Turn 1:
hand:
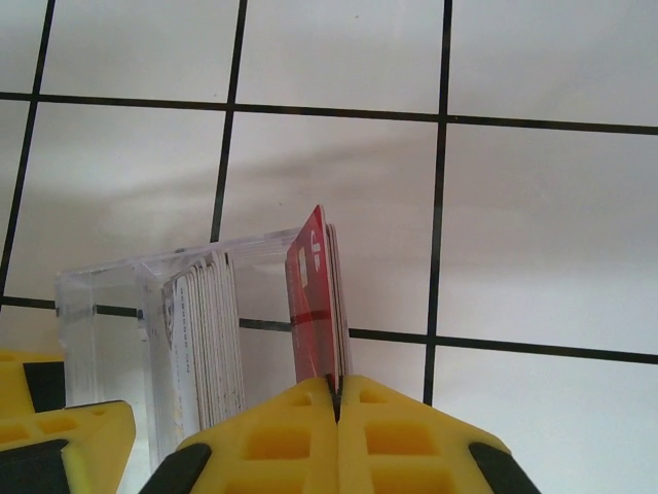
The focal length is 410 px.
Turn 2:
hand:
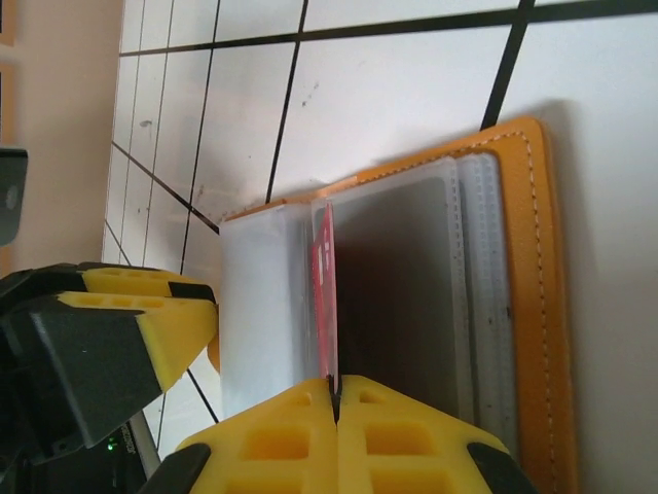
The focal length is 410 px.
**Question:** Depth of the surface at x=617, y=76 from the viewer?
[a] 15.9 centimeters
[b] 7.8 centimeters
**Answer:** b

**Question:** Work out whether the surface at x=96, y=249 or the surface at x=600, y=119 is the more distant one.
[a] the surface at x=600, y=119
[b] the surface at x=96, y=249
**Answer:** b

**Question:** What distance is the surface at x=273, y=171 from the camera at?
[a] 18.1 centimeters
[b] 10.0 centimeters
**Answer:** a

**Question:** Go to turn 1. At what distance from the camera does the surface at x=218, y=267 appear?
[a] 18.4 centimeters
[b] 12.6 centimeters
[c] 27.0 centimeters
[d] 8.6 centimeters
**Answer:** b

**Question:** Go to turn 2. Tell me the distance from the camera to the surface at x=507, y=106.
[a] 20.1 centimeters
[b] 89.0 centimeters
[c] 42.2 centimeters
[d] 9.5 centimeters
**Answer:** d

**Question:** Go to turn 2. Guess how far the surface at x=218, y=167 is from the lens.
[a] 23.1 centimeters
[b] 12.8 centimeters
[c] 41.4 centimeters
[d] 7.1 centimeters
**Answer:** a

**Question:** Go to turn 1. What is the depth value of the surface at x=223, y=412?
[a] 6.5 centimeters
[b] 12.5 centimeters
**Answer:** b

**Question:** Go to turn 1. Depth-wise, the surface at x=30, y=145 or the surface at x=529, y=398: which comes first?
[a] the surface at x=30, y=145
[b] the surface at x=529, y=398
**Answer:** b

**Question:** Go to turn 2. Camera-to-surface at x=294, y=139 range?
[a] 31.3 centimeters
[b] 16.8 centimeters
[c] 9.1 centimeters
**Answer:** b

